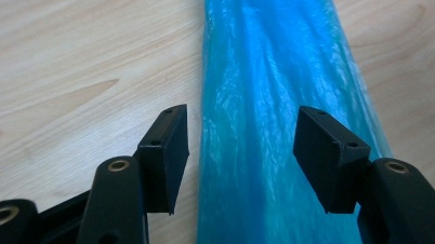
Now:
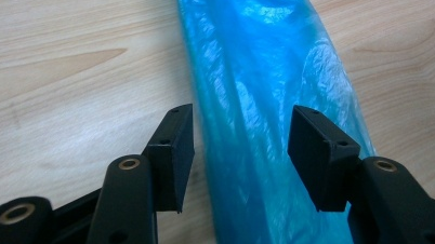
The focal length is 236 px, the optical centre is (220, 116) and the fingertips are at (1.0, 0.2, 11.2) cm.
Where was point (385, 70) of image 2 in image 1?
[371, 64]
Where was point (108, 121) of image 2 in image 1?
[108, 147]
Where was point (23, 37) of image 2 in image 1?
[28, 81]
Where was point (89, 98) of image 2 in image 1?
[89, 129]
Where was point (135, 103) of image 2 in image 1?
[131, 127]
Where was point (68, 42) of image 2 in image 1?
[67, 80]
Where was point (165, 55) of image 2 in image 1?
[154, 80]
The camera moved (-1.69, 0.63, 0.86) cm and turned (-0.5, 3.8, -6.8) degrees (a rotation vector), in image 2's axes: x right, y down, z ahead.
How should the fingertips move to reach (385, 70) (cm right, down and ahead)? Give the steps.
In image 1: (371, 64)
Lens distortion: small
Corrected for the turn = (371, 64) rotated by (0.5, -3.8, 6.8) degrees = (355, 81)
Parallax in x = 355 - 385 = -30 px
Pixels from centre = 355 - 220 = 135 px
Depth = (focal length * move right - pixels from centre * move ahead) / parallax = (236 * (-1.69) - 135 * 0.86) / (-30) = (-398.84 - 116.1) / (-30) = -514.94 / (-30) = 17.2 cm
Right of the camera ~ 12.2 cm
Down from the camera ~ -3.4 cm
Offset = (right, down, depth) - fingertips = (12.2, -3.4, 17.2) - (1.0, 0.2, 11.2) = (11.2, -3.6, 6.0) cm
Between the fingers? no
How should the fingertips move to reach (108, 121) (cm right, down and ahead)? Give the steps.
In image 1: (108, 147)
Lens distortion: small
Corrected for the turn = (108, 147) rotated by (0.5, -3.8, 6.8) degrees = (85, 131)
Parallax in x = 85 - 108 = -23 px
Pixels from centre = 85 - 220 = -135 px
Depth = (focal length * move right - pixels from centre * move ahead) / parallax = (236 * (-1.69) - (-135) * 0.86) / (-23) = (-398.84 - (-116.1)) / (-23) = -282.74 / (-23) = 12.3 cm
Right of the camera = (x - centre x) * depth / focal length = (108 - 220) * 12.3 / 236 = -5.8 cm
Down from the camera = (y - centre y) * depth / focal length = (121 - 116) * 12.3 / 236 = 0.3 cm
Offset = (right, down, depth) - fingertips = (-5.8, 0.3, 12.3) - (1.0, 0.2, 11.2) = (-6.8, 0.1, 1.1) cm
Between the fingers? no
